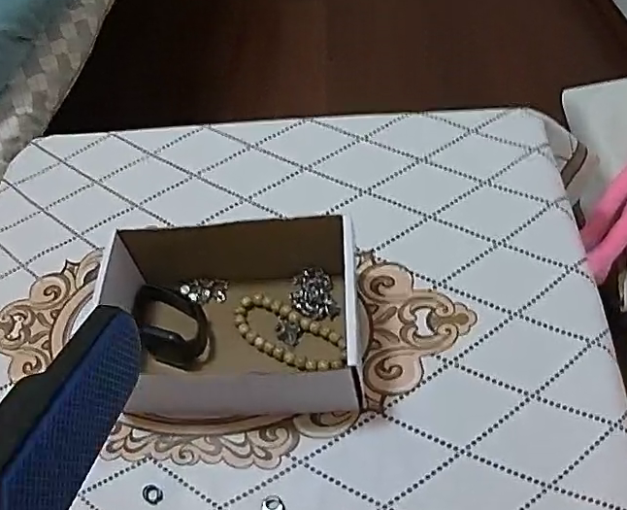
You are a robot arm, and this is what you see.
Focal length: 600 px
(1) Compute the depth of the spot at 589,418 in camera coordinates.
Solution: approx. 36.8 centimeters
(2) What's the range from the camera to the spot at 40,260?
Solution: approx. 51.4 centimeters
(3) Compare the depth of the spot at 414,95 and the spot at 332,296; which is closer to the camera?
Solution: the spot at 332,296
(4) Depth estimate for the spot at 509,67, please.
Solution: approx. 128.3 centimeters
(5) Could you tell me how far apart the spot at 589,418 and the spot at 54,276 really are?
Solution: approx. 44.4 centimeters
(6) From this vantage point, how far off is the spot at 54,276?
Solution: approx. 50.3 centimeters
